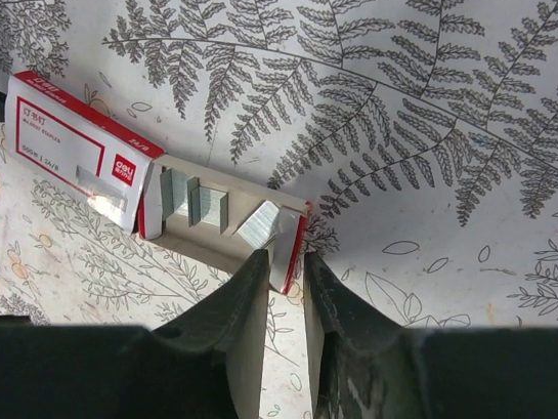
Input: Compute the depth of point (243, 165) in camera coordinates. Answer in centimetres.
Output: 14.8 cm
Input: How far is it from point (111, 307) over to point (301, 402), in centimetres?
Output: 11.3 cm
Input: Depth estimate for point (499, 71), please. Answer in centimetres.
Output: 10.4 cm
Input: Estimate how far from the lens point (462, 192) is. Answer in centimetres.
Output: 12.1 cm
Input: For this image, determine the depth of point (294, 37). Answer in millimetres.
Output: 121 mm
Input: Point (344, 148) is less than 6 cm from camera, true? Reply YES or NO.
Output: NO
